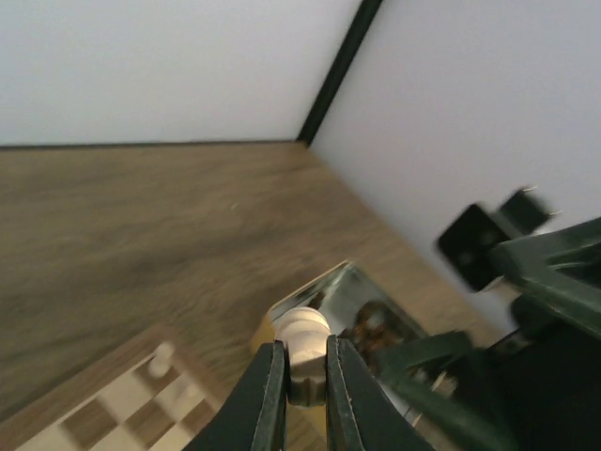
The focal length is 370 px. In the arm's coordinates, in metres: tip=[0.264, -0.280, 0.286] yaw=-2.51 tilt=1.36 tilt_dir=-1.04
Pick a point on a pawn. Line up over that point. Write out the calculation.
Pawn: pixel (160, 365)
Going straight down, the gripper lands at: (306, 362)
Error right in the picture ≈ -0.032 m
Error up in the picture ≈ 0.125 m
Picture right, in the arm's axes = (cos(yaw), sin(yaw)) = (cos(-2.51), sin(-2.51)) = (-0.807, -0.590)
Picture up, in the arm's axes = (-sin(yaw), cos(yaw)) = (0.590, -0.807)
Move = error right × picture right + error up × picture up = -0.032 × (-0.807, -0.590) + 0.125 × (0.590, -0.807) = (0.100, -0.082) m
Target = tip + move = (0.264, -0.280) + (0.100, -0.082) = (0.364, -0.362) m
Length of the move = √(0.100² + (-0.082)²) = 0.129 m
Lined up to begin with (within 0.02 m)? 0.129 ≥ 0.02, so no
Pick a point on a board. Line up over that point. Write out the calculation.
Board: pixel (115, 408)
Going straight down, the gripper lands at: (306, 362)
Error right in the picture ≈ -0.054 m
Error up in the picture ≈ 0.089 m, ignoring height (the point only appears below the landing spot because of the viewpoint)
Picture right, in the arm's axes = (cos(yaw), sin(yaw)) = (cos(-2.51), sin(-2.51)) = (-0.807, -0.590)
Picture up, in the arm's axes = (-sin(yaw), cos(yaw)) = (0.590, -0.807)
Move = error right × picture right + error up × picture up = -0.054 × (-0.807, -0.590) + 0.089 × (0.590, -0.807) = (0.096, -0.040) m
Target = tip + move = (0.264, -0.280) + (0.096, -0.040) = (0.360, -0.320) m
Length of the move = √(0.096² + (-0.040)²) = 0.104 m
Lined up to begin with (within 0.02 m)? 0.104 ≥ 0.02, so no
